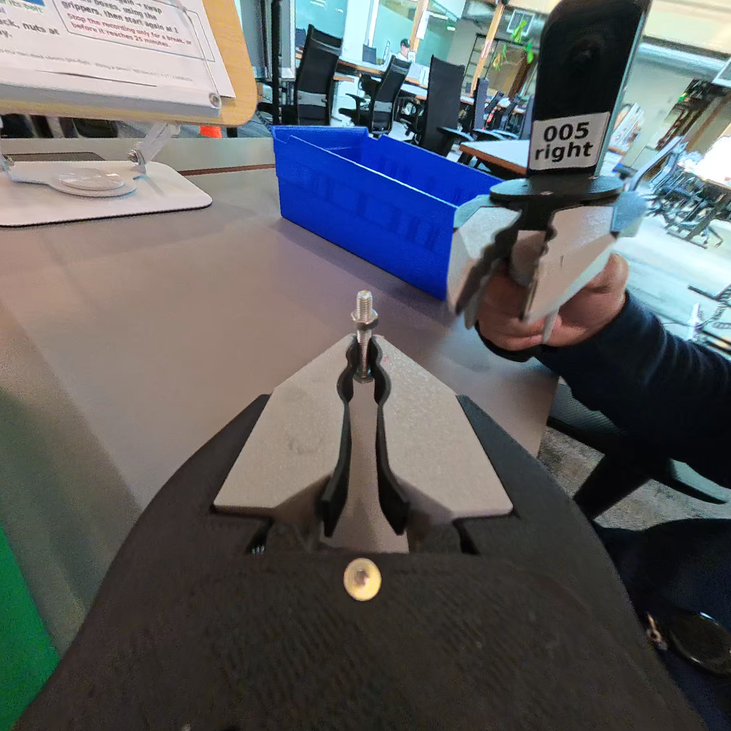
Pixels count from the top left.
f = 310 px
the spot at (19, 477) depth (from camera) = 15.6 centimeters
the spot at (361, 231) vs the spot at (137, 358) farther = the spot at (361, 231)
the spot at (364, 726)-the spot at (67, 621) closer to camera = the spot at (364, 726)
the spot at (170, 90) depth from viewpoint = 29.1 centimeters
